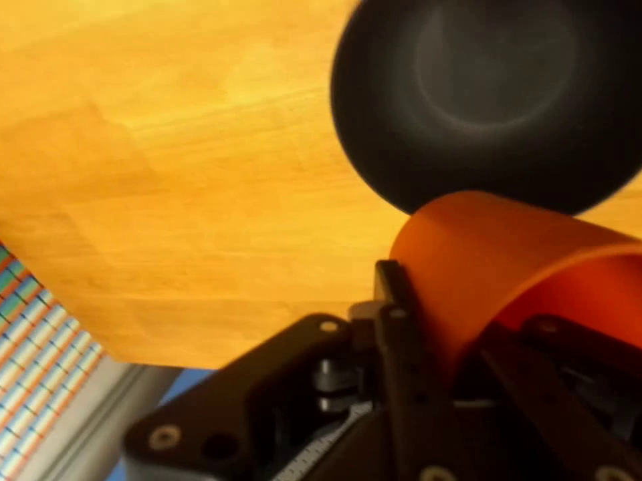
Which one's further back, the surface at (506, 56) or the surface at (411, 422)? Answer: The surface at (506, 56)
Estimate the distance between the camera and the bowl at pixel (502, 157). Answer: About 33.2 centimetres
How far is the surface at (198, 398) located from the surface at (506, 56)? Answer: About 28.7 centimetres
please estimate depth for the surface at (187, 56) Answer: About 37.5 centimetres
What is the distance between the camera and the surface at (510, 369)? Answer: About 9.8 centimetres
